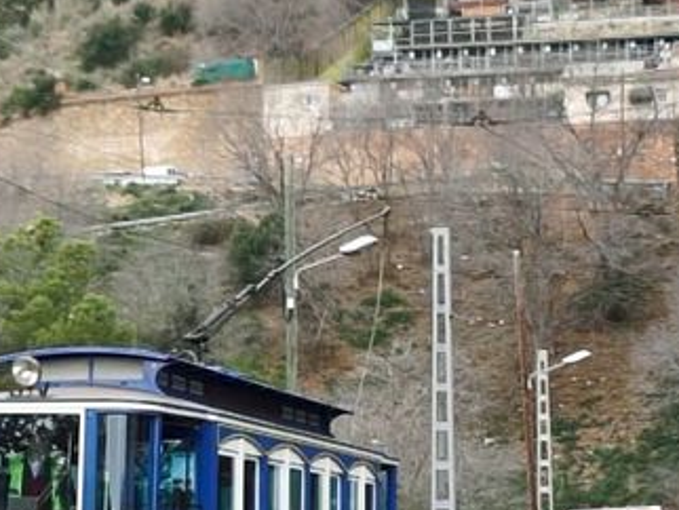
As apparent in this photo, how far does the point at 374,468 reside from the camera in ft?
78.6

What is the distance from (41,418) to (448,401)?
63.9 feet

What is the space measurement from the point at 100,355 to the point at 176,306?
50.3 meters

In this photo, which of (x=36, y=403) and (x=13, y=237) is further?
(x=13, y=237)

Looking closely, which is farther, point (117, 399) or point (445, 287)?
point (445, 287)

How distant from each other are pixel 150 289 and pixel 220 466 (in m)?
50.6

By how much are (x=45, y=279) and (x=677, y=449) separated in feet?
110

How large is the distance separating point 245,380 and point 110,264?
51.2 meters

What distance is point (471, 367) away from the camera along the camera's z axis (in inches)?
3123

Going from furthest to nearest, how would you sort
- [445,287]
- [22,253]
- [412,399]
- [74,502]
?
[412,399] > [22,253] > [445,287] > [74,502]

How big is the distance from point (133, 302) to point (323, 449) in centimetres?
4638

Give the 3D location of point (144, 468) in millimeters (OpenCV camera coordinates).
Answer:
(-1705, 1871, 17229)

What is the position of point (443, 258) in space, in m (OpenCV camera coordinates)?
(1.99, 0.06, 37.94)

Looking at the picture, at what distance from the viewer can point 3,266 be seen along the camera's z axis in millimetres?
48088

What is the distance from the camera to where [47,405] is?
1733cm

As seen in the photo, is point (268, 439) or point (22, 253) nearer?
point (268, 439)

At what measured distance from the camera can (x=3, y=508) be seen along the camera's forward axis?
681 inches

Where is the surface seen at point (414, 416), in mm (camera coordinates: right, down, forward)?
(2459, 5299, 65009)

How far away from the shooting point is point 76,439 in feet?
56.5

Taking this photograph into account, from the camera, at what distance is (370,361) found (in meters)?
71.0

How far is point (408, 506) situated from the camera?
2430 inches

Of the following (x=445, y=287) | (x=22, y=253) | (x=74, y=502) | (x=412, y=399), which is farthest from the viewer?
(x=412, y=399)

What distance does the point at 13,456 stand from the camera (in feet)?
57.3
